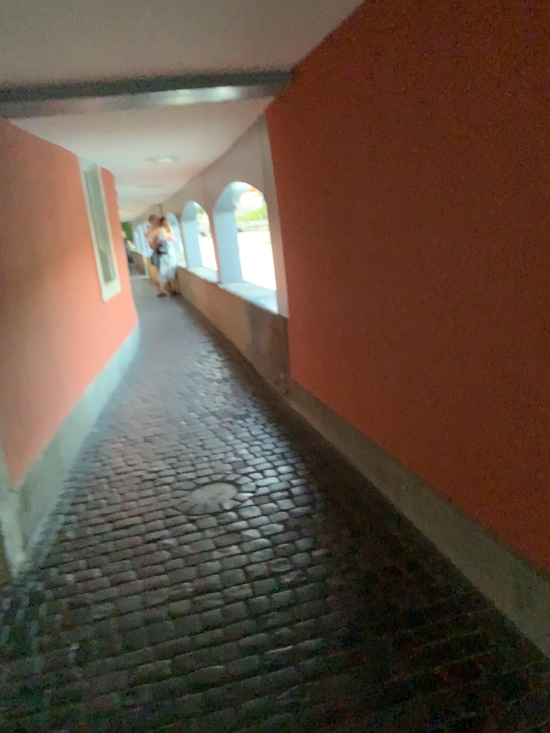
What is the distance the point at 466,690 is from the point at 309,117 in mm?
2573

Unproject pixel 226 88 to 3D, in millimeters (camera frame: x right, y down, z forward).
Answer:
(-242, -1378, 3131)

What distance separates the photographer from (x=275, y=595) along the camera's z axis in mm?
2219

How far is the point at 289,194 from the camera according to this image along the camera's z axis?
11.9ft

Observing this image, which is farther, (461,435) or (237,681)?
(461,435)

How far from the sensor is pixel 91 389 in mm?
4836

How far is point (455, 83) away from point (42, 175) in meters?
2.89

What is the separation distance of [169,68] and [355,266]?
1.26 meters

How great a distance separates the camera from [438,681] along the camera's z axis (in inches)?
69.3

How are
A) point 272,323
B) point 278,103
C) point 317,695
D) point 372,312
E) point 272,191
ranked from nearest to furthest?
point 317,695 → point 372,312 → point 278,103 → point 272,191 → point 272,323

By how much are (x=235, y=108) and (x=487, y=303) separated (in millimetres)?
2496

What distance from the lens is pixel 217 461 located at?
11.4 ft

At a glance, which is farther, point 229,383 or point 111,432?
point 229,383

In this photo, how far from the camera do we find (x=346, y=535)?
2570 millimetres

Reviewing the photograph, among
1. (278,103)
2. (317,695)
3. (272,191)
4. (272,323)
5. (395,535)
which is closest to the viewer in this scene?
(317,695)

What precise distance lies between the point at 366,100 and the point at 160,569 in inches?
80.3

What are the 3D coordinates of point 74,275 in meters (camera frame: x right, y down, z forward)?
(-1.49, -0.62, 4.58)

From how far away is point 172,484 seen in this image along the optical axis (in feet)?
10.6

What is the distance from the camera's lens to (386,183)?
238cm

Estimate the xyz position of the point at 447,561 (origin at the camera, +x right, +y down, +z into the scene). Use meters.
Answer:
(0.65, 0.76, 2.30)

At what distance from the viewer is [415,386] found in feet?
7.92

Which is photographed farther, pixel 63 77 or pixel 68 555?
pixel 63 77

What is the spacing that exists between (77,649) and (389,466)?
147cm
